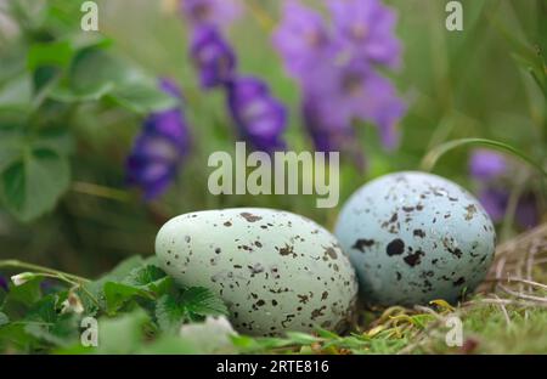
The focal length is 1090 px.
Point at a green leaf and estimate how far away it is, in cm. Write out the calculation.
Pixel: (187, 306)
Edges: (156, 314), (221, 300)
Span in pixels = sqrt((221 - 156)^2 + (314 - 300)^2) = 66 px
Physical span ≈ 2.4 cm
Distance = focal length * physical span / span in pixels = 1090 * 2.4 / 66 = 39.6 cm
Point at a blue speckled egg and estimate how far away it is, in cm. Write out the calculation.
Pixel: (416, 239)
Edges: (336, 227), (494, 250)
Span in pixels = sqrt((494 - 336)^2 + (250 - 227)^2) = 160 px
Physical span ≈ 6.3 cm
Distance = focal length * physical span / span in pixels = 1090 * 6.3 / 160 = 42.9 cm
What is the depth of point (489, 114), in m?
0.652
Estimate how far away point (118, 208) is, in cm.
58.6
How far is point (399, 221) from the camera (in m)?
0.428
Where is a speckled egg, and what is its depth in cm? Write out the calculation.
Pixel: (263, 269)
Edges: (161, 232), (355, 298)
Span in pixels = sqrt((355 - 161)^2 + (298 - 232)^2) = 205 px
Physical span ≈ 7.5 cm
Distance = focal length * physical span / span in pixels = 1090 * 7.5 / 205 = 39.9 cm
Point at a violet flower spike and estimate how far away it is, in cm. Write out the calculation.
Pixel: (158, 150)
Edges: (145, 199), (178, 89)
Span in pixels = sqrt((178 - 145)^2 + (199 - 89)^2) = 115 px
Physical span ≈ 5.8 cm
Distance = focal length * physical span / span in pixels = 1090 * 5.8 / 115 = 55.0 cm
